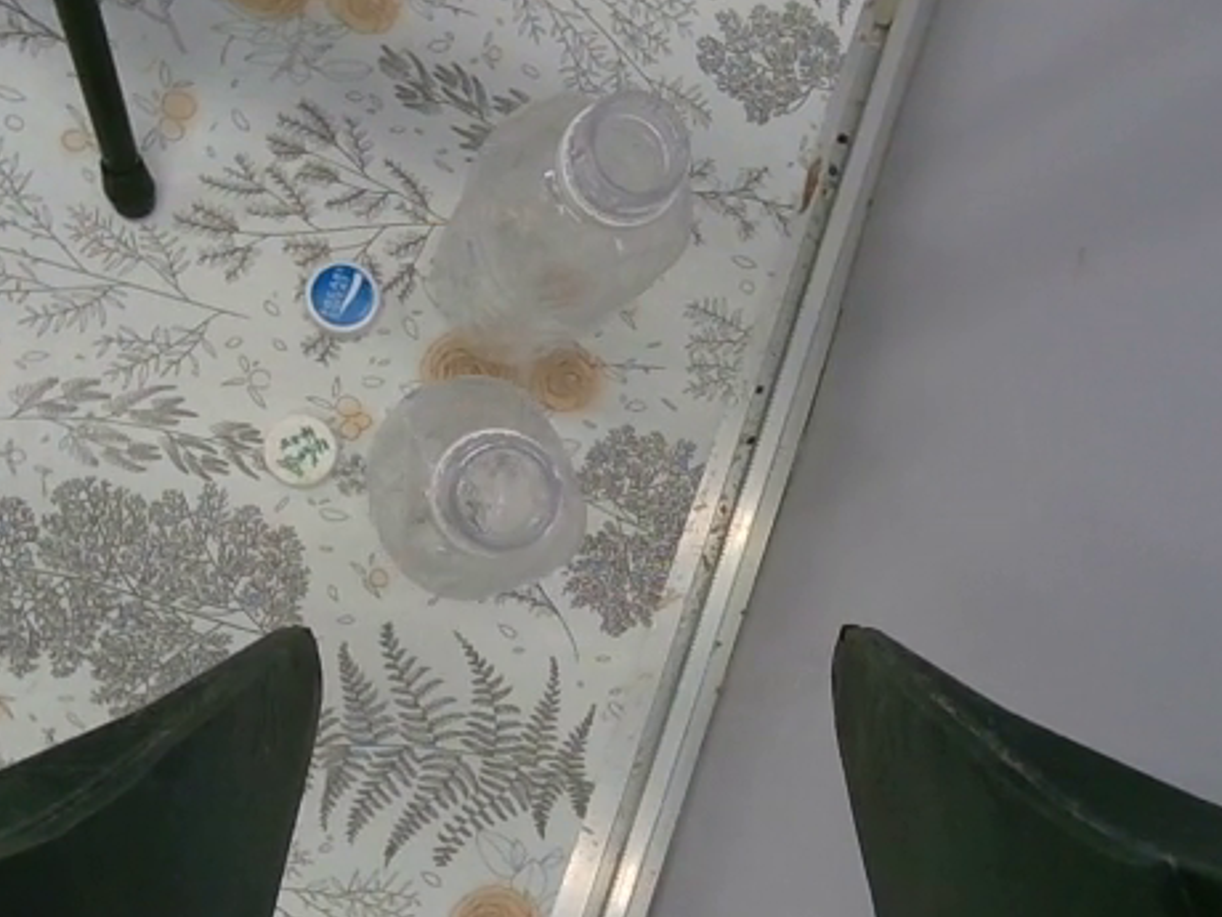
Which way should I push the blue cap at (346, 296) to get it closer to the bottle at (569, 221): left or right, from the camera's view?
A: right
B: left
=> A
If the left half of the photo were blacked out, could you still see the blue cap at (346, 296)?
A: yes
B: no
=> B
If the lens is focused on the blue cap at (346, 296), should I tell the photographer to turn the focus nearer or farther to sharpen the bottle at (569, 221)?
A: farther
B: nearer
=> B
